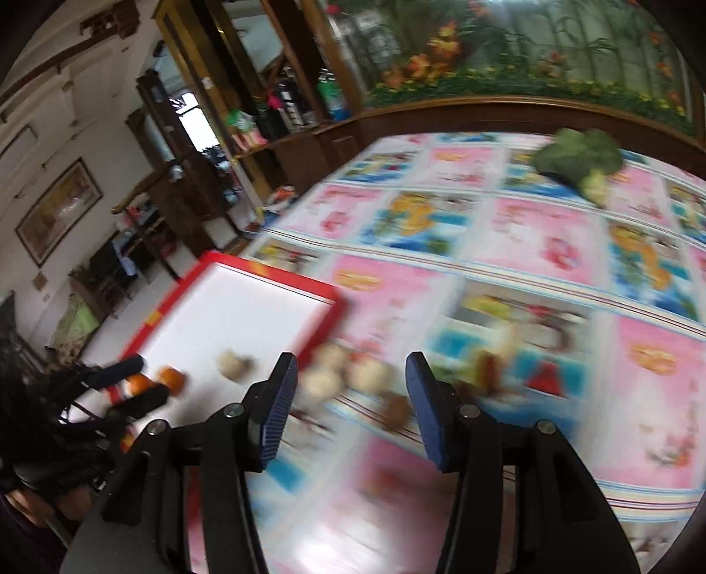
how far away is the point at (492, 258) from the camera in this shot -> The depth is 22.8 cm.
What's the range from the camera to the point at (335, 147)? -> Around 134.1 cm.
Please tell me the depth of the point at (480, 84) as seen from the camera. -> About 81.6 cm from the camera.
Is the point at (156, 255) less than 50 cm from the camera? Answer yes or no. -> no
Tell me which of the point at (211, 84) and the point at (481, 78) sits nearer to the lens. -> Pretty sure it's the point at (481, 78).
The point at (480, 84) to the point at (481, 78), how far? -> 3.6 cm
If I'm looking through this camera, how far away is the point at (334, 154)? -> Depth: 136.9 cm.
